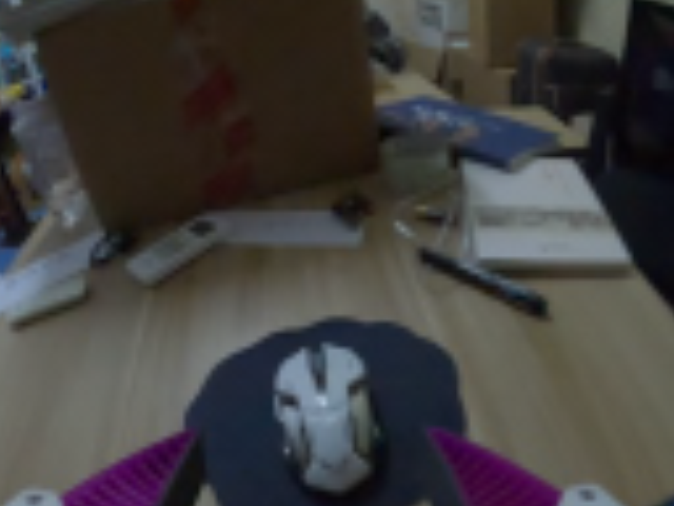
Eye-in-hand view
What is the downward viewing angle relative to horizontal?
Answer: 36°.
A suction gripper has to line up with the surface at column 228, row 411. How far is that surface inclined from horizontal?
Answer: 1°.
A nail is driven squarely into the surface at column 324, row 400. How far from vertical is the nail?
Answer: 5°.
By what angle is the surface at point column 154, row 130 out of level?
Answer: 90°.
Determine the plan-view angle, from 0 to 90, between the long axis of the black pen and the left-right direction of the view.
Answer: 45°.
